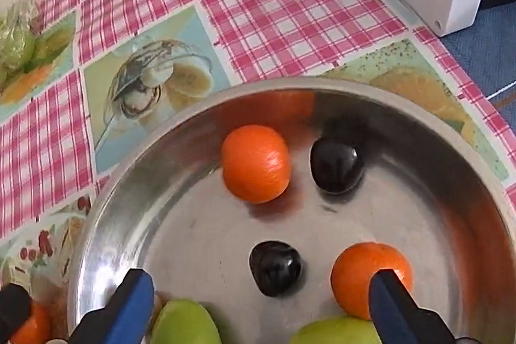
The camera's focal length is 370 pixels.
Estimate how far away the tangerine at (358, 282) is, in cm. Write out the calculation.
True size ≈ 3.5 cm
Endpoints: (336, 299), (400, 252)
Size in the image = √((400 − 336)² + (299 − 252)²) = 79 px
Depth = focal length × true size / size in the image = 370 × 3.5 / 79 = 16.4 cm
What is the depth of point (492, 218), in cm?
14.3
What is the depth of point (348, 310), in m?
0.153
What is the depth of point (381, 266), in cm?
14.7
